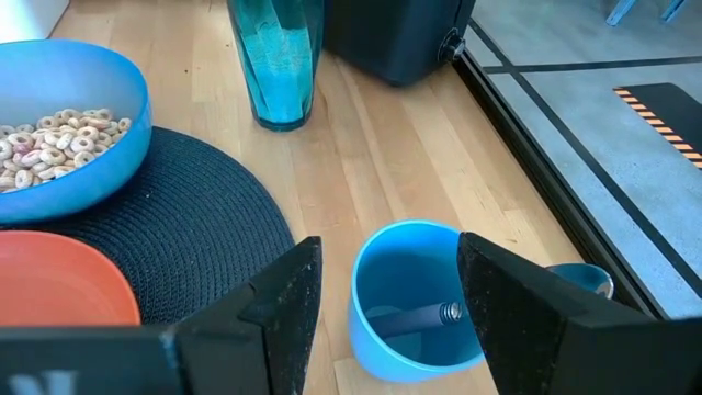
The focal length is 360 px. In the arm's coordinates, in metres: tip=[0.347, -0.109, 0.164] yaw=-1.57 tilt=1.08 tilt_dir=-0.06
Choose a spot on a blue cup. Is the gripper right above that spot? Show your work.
Blue cup: pixel (406, 280)
Spot straight below the gripper: (336, 385)
Gap right in the image ≈ 0.041 m
Gap up in the image ≈ 0.054 m
Image right, in the arm's axes = (cos(yaw), sin(yaw)) = (cos(-1.57), sin(-1.57)) = (0.001, -1.000)
Image up, in the arm's axes = (-sin(yaw), cos(yaw)) = (1.000, 0.001)
Move = gap right · image right + gap up · image up = 0.041 · (0.001, -1.000) + 0.054 · (1.000, 0.001) = (0.054, -0.041) m
Target = tip + move = (0.347, -0.109) + (0.054, -0.041) = (0.401, -0.150) m
Distance to move = √(0.054² + (-0.041)²) = 0.068 m
Lined up (within 0.02 m)? 0.068 ≥ 0.02, so no
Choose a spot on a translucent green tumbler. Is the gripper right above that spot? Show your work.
Translucent green tumbler: pixel (279, 25)
Spot straight below the gripper: (336, 385)
Gap right in the image ≈ -0.062 m
Gap up in the image ≈ 0.221 m
Image right, in the arm's axes = (cos(yaw), sin(yaw)) = (cos(-1.57), sin(-1.57)) = (0.001, -1.000)
Image up, in the arm's axes = (-sin(yaw), cos(yaw)) = (1.000, 0.001)
Move = gap right · image right + gap up · image up = -0.062 · (0.001, -1.000) + 0.221 · (1.000, 0.001) = (0.221, 0.062) m
Target = tip + move = (0.347, -0.109) + (0.221, 0.062) = (0.568, -0.047) m
Distance to move = √(0.221² + 0.062²) = 0.230 m
Lined up (within 0.02 m)? 0.230 ≥ 0.02, so no
